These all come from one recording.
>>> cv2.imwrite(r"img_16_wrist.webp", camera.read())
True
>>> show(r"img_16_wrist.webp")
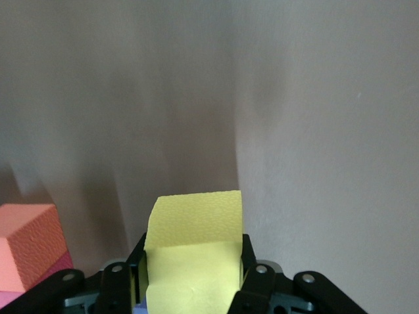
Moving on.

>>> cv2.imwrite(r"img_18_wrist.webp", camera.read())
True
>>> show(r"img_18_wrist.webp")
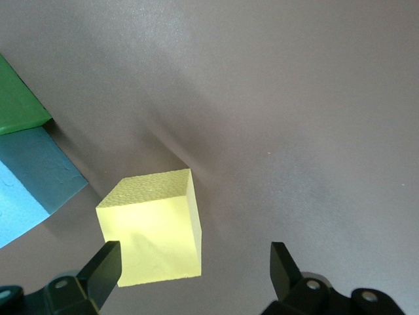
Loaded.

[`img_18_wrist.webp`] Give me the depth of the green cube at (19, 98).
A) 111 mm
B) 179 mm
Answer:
B) 179 mm
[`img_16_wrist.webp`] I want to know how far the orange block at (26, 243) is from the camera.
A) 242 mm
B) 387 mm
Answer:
A) 242 mm
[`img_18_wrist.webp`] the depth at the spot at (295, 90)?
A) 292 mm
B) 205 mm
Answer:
B) 205 mm
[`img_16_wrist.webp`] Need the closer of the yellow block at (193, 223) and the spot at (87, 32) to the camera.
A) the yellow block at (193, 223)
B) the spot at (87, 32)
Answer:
A) the yellow block at (193, 223)
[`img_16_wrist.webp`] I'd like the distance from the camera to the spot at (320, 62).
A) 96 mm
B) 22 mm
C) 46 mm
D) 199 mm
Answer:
D) 199 mm
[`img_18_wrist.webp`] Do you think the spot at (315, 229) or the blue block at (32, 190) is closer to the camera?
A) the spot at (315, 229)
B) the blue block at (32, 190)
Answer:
B) the blue block at (32, 190)
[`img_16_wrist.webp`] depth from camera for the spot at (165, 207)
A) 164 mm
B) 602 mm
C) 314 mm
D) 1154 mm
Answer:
A) 164 mm
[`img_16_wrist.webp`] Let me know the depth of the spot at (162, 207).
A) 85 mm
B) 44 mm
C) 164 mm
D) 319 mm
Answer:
C) 164 mm
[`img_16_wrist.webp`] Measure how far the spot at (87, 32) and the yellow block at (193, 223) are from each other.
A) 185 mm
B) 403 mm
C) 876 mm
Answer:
A) 185 mm
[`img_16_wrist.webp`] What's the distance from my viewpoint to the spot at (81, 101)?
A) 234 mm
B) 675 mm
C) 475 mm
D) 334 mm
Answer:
A) 234 mm
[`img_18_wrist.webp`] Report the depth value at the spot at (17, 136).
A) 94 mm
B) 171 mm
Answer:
B) 171 mm
